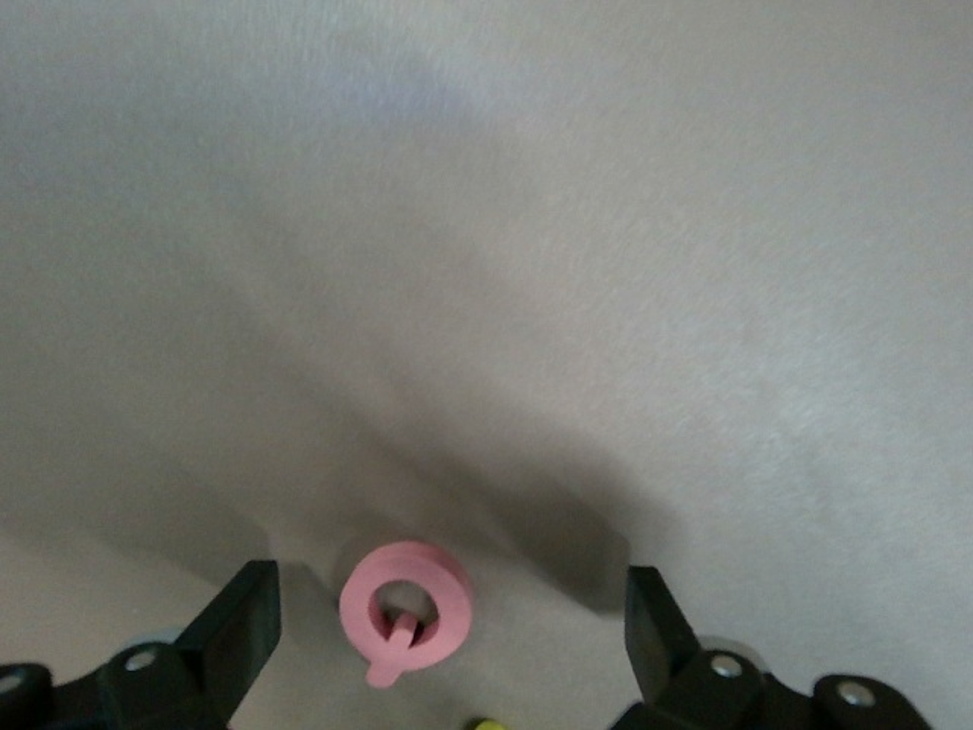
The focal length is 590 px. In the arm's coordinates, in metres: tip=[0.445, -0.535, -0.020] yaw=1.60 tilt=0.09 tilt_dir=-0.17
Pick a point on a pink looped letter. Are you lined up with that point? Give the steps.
Pink looped letter: pixel (405, 609)
Going straight down, the gripper lands at: (454, 594)
Error right in the image ≈ -0.012 m
Error up in the image ≈ 0.002 m
Image right, in the arm's axes = (cos(yaw), sin(yaw)) = (cos(1.60), sin(1.60)) = (-0.029, 1.000)
Image up, in the arm's axes = (-sin(yaw), cos(yaw)) = (-1.000, -0.029)
Move = error right × image right + error up × image up = -0.012 × (-0.029, 1.000) + 0.002 × (-1.000, -0.029) = (-0.002, -0.012) m
Target = tip + move = (0.445, -0.535) + (-0.002, -0.012) = (0.443, -0.547) m
Distance to move = √((-0.002)² + (-0.012)²) = 0.012 m
Lined up (within 0.02 m)? 0.012 < 0.02, so yes
